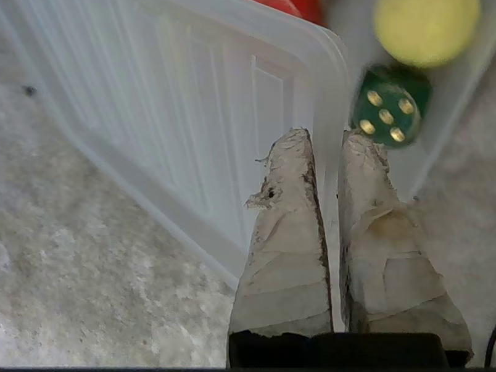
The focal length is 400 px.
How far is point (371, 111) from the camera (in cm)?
30.0
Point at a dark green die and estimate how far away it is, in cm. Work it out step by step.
Location: (394, 95)
Edges: (358, 93), (424, 115)
Apparent span = √((424 - 358)² + (115 - 93)²) = 70 px
True span ≈ 5.0 cm
Depth = focal length · true span / apparent span = 400 · 5.0 / 70 = 28.6 cm
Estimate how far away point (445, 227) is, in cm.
37.3
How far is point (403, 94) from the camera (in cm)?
28.7
